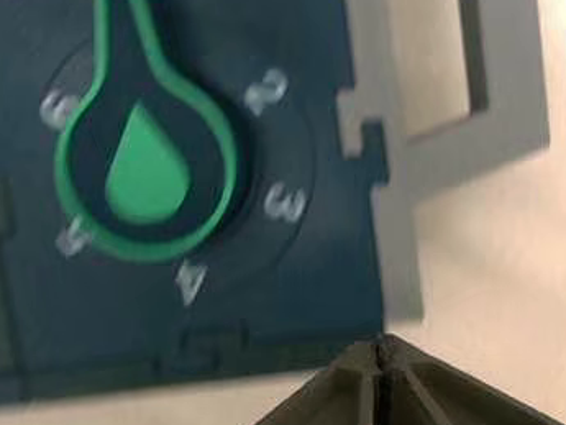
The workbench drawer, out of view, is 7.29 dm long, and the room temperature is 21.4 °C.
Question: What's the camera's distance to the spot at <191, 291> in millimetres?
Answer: 188 millimeters

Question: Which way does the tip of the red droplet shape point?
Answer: The droplet is green, not red; it points up.

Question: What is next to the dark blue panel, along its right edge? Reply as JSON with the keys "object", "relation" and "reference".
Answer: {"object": "grey handle-like frame", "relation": "next to", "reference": "dark blue panel"}

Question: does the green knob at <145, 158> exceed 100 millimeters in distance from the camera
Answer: Yes

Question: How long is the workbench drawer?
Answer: The workbench drawer is 7.29 dm long.

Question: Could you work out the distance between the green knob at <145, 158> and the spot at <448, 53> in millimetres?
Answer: 134 millimeters

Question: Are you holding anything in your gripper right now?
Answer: No, nothing visible.

